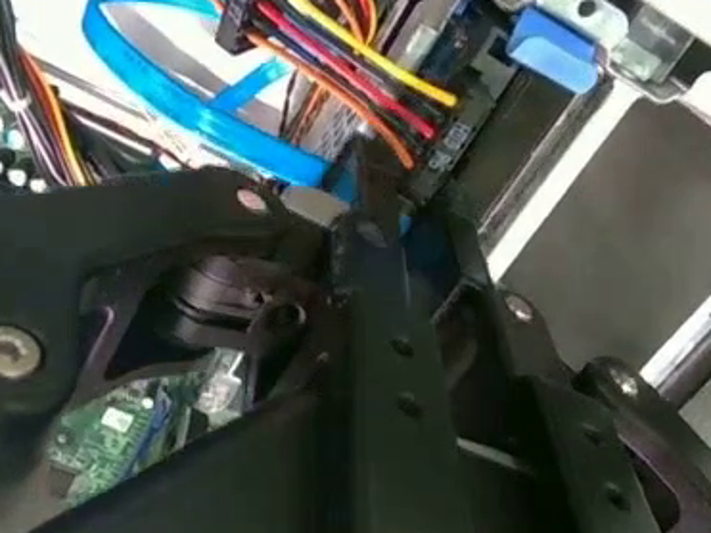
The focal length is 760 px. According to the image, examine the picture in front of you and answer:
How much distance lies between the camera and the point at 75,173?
24.4 centimetres

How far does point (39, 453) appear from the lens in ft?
0.229

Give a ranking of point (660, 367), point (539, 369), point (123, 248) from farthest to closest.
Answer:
1. point (660, 367)
2. point (539, 369)
3. point (123, 248)

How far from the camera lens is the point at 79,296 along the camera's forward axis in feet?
0.256

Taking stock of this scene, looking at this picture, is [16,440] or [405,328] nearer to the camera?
[16,440]

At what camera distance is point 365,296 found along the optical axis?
0.326 ft

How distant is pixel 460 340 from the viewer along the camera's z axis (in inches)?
4.88

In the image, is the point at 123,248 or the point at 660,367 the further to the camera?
the point at 660,367

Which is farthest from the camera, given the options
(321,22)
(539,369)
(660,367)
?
(660,367)

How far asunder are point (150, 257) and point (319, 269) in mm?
31

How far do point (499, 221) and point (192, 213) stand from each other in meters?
0.082

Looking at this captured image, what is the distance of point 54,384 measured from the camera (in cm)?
6.8

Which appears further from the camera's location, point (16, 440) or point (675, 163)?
point (675, 163)

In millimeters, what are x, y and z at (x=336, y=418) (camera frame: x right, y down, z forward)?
(-2, 16, 81)

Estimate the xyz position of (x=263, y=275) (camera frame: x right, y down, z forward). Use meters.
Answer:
(-0.013, 0.001, 0.107)

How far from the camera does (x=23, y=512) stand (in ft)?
0.220

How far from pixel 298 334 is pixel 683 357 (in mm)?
95

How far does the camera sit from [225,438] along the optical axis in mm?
77

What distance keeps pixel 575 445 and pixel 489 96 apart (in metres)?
0.080

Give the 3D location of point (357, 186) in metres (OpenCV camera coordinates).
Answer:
(0.000, -0.014, 0.137)

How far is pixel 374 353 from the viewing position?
8.8cm

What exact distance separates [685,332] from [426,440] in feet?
0.344

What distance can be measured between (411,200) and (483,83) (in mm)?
27
